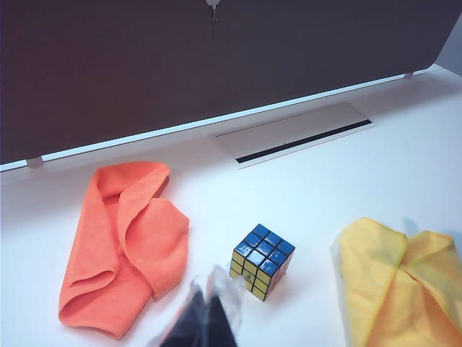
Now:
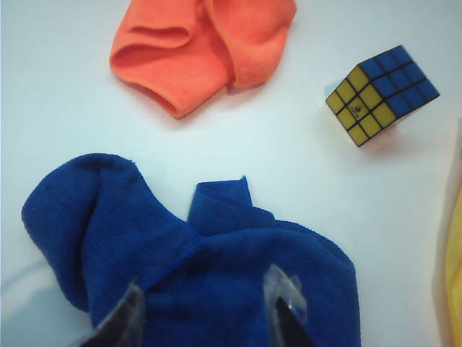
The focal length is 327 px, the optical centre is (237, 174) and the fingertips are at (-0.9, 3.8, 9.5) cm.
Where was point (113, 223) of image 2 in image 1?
out of view
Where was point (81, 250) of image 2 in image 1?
out of view
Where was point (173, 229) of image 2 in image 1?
out of view
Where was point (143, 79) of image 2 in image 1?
[86, 320]
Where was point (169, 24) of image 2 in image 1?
[97, 272]
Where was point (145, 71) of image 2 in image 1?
[87, 313]
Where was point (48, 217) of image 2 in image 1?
out of view
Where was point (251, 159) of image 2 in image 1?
out of view
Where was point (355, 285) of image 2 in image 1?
out of view
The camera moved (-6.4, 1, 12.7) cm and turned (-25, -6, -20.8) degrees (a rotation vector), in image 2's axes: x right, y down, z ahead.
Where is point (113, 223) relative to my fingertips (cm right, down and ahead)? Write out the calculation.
Same point in image 1: out of view, so can't triangulate
Estimated depth ≈ 20.9 cm
Right of the camera = (x - centre x) × depth / focal length = (113 - 237) × 20.9 / 327 = -7.9 cm
Down from the camera = (y - centre y) × depth / focal length = (223 - 174) × 20.9 / 327 = 3.1 cm
From the fingertips = (right, down, depth) - fingertips = (-7.9, 3.1, 20.9) - (-0.9, 3.8, 9.5) = (-7.0, -0.7, 11.4) cm
Between the fingers? no
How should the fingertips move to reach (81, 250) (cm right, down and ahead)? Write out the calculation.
Same point in image 1: out of view, so can't triangulate
Estimated depth ≈ 20.3 cm
Right of the camera = (x - centre x) × depth / focal length = (81 - 237) × 20.3 / 327 = -9.7 cm
Down from the camera = (y - centre y) × depth / focal length = (250 - 174) × 20.3 / 327 = 4.7 cm
From the fingertips = (right, down, depth) - fingertips = (-9.7, 4.7, 20.3) - (-0.9, 3.8, 9.5) = (-8.8, 0.9, 10.8) cm
Between the fingers? no
